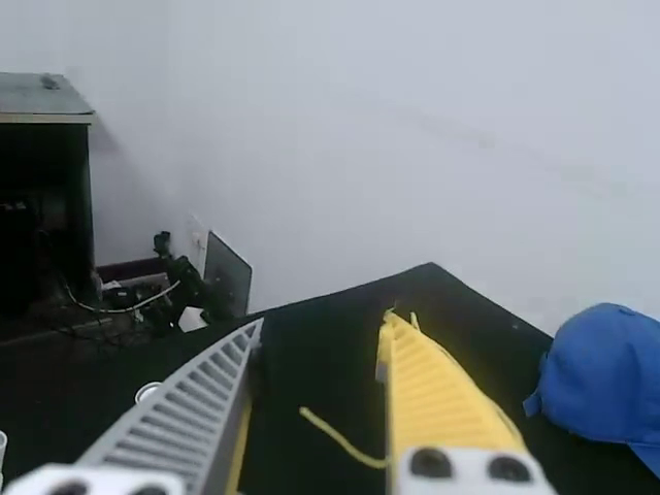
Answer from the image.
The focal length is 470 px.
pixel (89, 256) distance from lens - 178cm
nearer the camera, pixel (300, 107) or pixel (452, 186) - pixel (452, 186)
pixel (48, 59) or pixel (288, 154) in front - pixel (288, 154)
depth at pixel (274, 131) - 111cm
